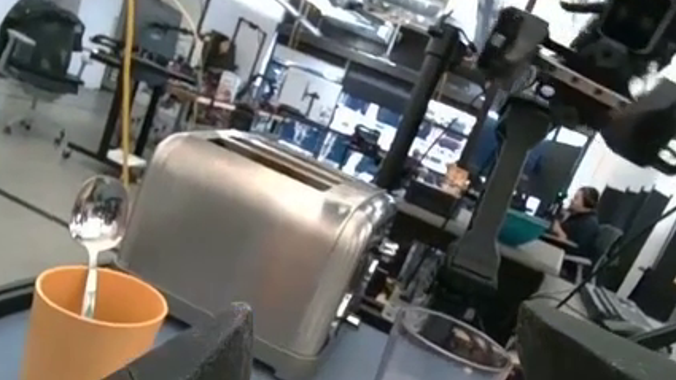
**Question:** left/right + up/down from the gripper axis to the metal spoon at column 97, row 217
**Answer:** Left by 0.178 meters; down by 0.051 meters.

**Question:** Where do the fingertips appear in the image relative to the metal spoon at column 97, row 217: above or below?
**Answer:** Below.

